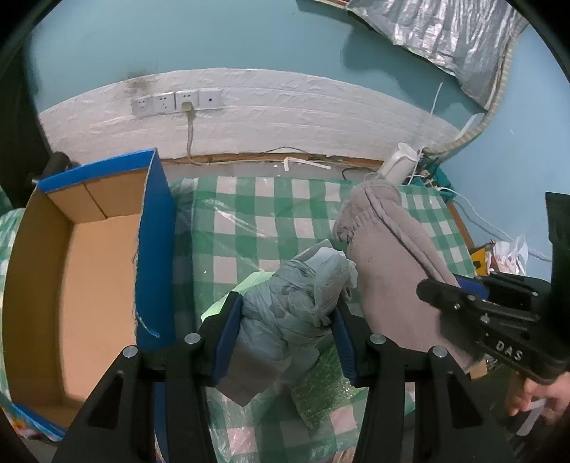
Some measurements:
1. What's the z-distance of the surface at column 289, row 88 from the camera, in centimetres?
64.1cm
2. What's the distance to the crumpled grey-blue cloth at column 296, row 299 from the camera position, in centimetres?
10.4cm
3. Of the surface at column 438, row 224 and the blue cardboard box at column 155, row 249, which sits deeper in the scene?
The surface at column 438, row 224
